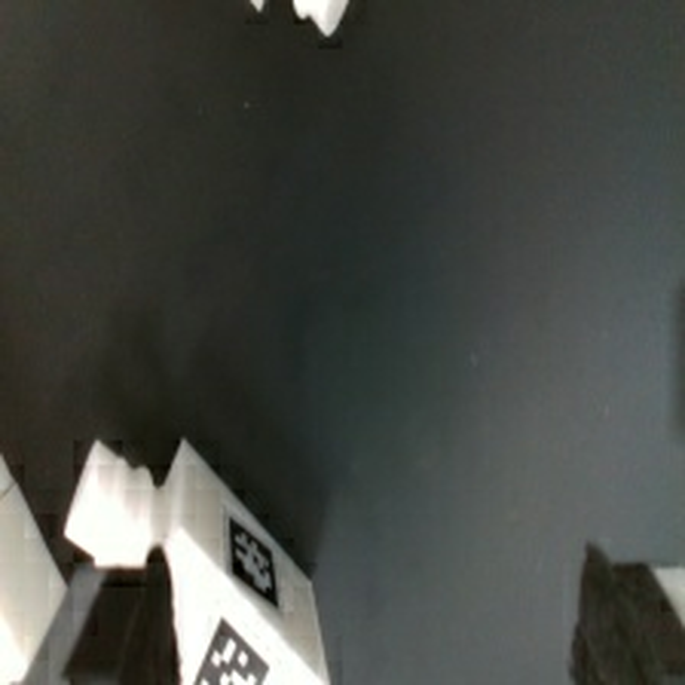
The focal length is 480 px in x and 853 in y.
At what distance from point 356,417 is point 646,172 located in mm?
127

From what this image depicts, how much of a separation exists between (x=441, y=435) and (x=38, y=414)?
15.8 centimetres

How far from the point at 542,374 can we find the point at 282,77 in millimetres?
123

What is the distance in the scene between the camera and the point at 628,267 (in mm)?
195

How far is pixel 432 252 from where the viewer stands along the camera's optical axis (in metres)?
0.19

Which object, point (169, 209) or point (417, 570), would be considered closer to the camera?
point (169, 209)

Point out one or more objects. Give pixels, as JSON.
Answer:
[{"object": "small white scrap", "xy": [307, 13]}]

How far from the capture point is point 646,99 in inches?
7.35

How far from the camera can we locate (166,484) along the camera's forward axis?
0.18m

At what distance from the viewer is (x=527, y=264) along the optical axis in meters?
0.19

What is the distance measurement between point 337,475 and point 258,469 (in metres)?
0.03

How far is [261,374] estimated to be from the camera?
19.0 cm

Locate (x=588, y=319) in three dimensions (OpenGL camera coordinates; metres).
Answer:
(0.098, 0.004, -0.197)

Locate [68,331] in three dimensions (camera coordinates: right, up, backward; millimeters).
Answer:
(-105, 1, -183)

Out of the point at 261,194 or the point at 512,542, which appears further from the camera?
the point at 512,542

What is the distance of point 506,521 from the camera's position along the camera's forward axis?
0.21 meters

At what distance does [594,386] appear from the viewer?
201mm
